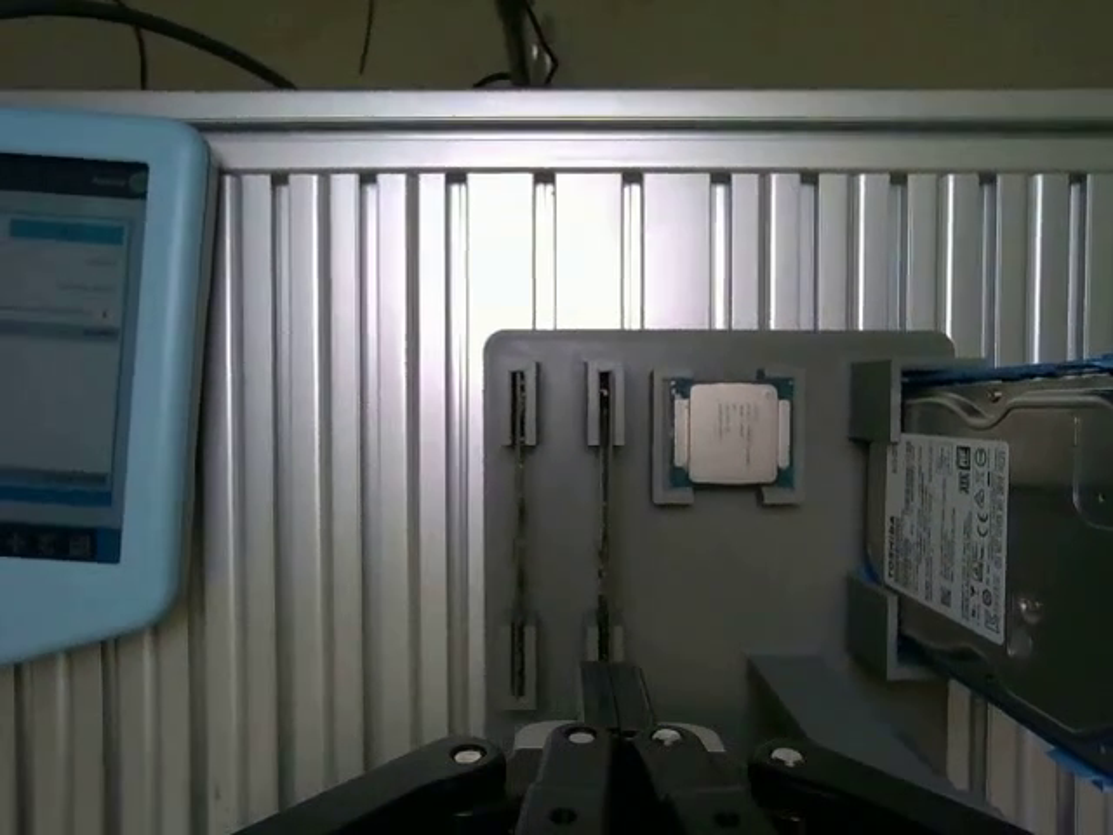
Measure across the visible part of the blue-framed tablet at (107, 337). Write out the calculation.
Physical span ≈ 21.0 cm
Edge pixels: (107, 115), (107, 635)
Apparent span = 635 − 115 = 520 px
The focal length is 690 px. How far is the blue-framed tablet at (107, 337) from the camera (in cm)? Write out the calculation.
Depth = focal length × physical span / apparent span = 690 × 21.0 / 520 = 27.9 cm
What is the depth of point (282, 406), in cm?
31.3
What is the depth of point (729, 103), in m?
0.304
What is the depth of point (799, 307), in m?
0.306
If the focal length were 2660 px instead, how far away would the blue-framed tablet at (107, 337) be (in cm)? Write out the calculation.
Depth = focal length × physical span / apparent span = 2660 × 21.0 / 520 = 107.4 cm
